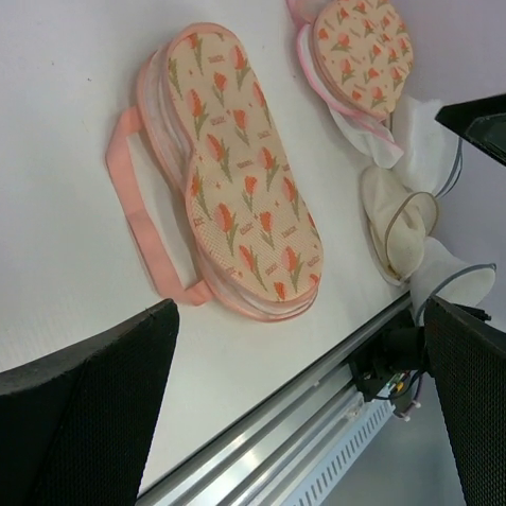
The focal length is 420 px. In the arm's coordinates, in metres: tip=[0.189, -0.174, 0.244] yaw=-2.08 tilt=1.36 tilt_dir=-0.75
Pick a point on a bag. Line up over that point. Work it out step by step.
Bag: at (203, 112)
Spot straight below the gripper: (54, 360)
Gap right in the image ≈ 0.079 m
Gap up in the image ≈ 0.251 m
Image right, in the arm's axes = (cos(yaw), sin(yaw)) = (cos(-2.08), sin(-2.08)) = (-0.487, -0.873)
Image up, in the arm's axes = (-sin(yaw), cos(yaw)) = (0.873, -0.487)
Move = gap right · image right + gap up · image up = 0.079 · (-0.487, -0.873) + 0.251 · (0.873, -0.487) = (0.181, -0.191) m
Goal = tip + move = (0.189, -0.174) + (0.181, -0.191) = (0.370, -0.365) m
Distance to move = √(0.181² + (-0.191)²) = 0.263 m
Lined up already (within 0.02 m)? 0.263 ≥ 0.02, so no
